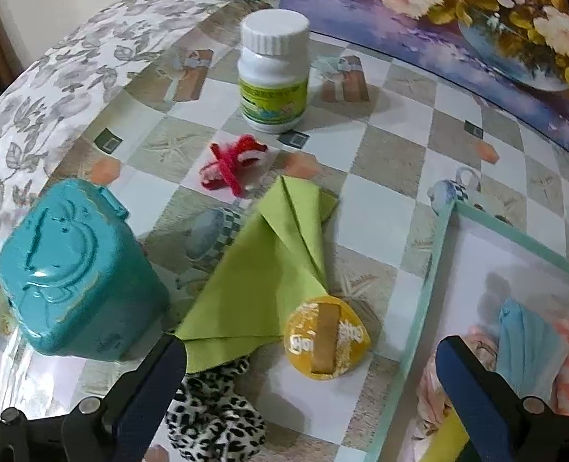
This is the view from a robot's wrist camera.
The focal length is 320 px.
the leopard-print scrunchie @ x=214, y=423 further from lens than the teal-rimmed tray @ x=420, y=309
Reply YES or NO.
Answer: NO
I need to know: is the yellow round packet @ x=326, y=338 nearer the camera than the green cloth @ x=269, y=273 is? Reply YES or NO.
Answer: YES
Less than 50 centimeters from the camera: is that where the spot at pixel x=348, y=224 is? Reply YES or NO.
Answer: YES
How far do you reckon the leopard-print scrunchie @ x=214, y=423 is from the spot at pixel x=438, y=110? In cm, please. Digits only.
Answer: 35.0
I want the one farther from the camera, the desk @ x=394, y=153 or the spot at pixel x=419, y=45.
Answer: spot at pixel x=419, y=45
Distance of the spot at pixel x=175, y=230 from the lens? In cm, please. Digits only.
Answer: 23.0
